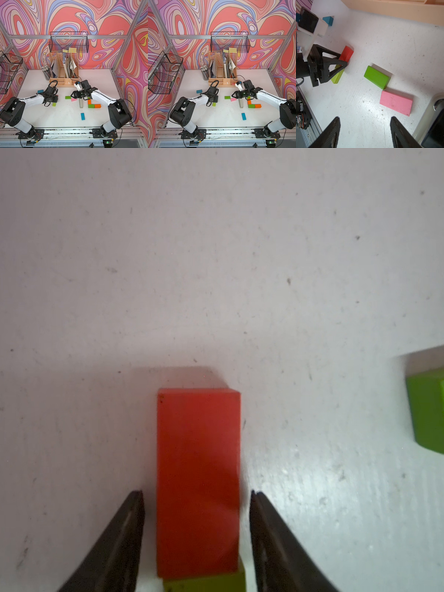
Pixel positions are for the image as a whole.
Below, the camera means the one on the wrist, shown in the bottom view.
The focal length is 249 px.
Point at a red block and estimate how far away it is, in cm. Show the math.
Location: (197, 455)
Edge pixels: (156, 491), (239, 489)
Apparent size = √((239 - 156)² + (491 - 489)²) = 83 px
Physical size ≈ 2.9 cm
Depth = focal length × physical size / apparent size = 249 × 2.9 / 83 = 8.7 cm
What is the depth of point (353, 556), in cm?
10.6
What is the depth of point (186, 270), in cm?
9.6
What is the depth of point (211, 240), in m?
0.097
